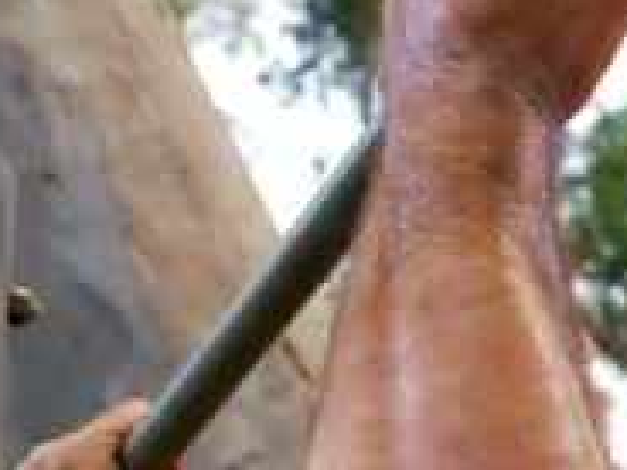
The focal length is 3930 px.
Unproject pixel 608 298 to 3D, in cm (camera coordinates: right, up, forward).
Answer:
(88, -19, 1171)

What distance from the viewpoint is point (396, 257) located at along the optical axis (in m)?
1.61

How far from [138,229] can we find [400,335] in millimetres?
2606

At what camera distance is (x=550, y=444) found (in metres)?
1.53

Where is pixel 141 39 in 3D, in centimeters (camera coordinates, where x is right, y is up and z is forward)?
(-20, 22, 453)

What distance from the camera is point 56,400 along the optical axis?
13.5 ft

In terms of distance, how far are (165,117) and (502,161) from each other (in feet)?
9.12

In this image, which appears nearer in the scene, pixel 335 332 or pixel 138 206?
pixel 335 332

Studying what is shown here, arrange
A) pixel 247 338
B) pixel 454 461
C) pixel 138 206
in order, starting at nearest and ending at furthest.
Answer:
pixel 454 461 < pixel 247 338 < pixel 138 206

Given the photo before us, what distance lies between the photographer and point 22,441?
4.12 meters

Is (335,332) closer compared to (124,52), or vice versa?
(335,332)

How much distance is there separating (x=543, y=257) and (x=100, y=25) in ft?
9.69

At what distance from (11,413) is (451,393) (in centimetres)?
260

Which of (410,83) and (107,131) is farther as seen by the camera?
(107,131)

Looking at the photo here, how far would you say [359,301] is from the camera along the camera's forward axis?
1.63 m

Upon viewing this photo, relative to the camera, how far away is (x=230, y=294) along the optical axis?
13.6 feet

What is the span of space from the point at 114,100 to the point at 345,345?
280 cm

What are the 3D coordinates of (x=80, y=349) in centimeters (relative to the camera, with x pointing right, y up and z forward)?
(-24, -12, 414)

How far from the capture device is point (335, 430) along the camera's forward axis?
1.59 metres

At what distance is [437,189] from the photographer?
1611mm

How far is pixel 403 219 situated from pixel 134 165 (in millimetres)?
2695

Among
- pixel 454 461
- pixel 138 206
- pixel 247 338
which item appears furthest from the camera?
pixel 138 206

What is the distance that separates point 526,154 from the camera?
163cm
